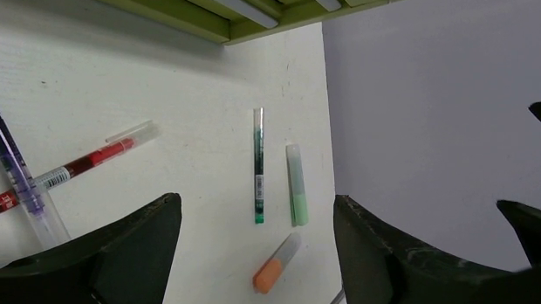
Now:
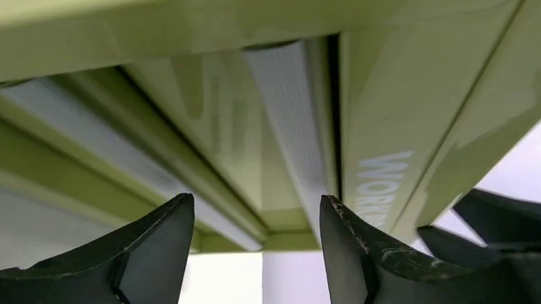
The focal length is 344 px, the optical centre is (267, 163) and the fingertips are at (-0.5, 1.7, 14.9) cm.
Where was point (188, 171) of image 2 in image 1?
out of view
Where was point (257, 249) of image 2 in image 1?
[274, 26]
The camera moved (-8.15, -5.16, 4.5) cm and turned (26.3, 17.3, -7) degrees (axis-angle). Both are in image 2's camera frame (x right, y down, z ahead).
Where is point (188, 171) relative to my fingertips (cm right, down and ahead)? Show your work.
Same point in image 1: out of view, so can't triangulate
Estimated depth ≈ 14.7 cm
Right of the camera = (x - centre x) · depth / focal length = (188 - 267) · 14.7 / 344 = -3.4 cm
Down from the camera = (y - centre y) · depth / focal length = (171 - 163) · 14.7 / 344 = 0.3 cm
From the fingertips = (right, down, depth) - fingertips = (-3.4, 0.3, 14.7) - (-0.5, 1.7, 14.9) = (-2.9, -1.4, -0.2) cm
Would closing now pinch that exact spot? maybe
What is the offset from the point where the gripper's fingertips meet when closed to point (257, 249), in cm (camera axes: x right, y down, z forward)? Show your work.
Same point in image 1: (274, 26)
Lens distortion: small
Corrected for the turn = (274, 26) rotated by (-26.3, -17.3, 7) degrees = (176, 185)
Parallax in x = 176 - 257 = -81 px
Pixels from centre = 176 - 267 = -91 px
Depth = (focal length · move right - pixels from centre · move ahead) / parallax = (344 · (-8.15) - (-91) · 4.5) / (-81) = (-2803.6 - (-409.5)) / (-81) = -2394.1 / (-81) = 29.6 cm
Right of the camera = (x - centre x) · depth / focal length = (257 - 267) · 29.6 / 344 = -0.9 cm
Down from the camera = (y - centre y) · depth / focal length = (249 - 163) · 29.6 / 344 = 7.4 cm
From the fingertips = (right, down, depth) - fingertips = (-0.9, 7.4, 29.6) - (-0.5, 1.7, 14.9) = (-0.4, 5.7, 14.7) cm
Would closing now pinch that exact spot? no
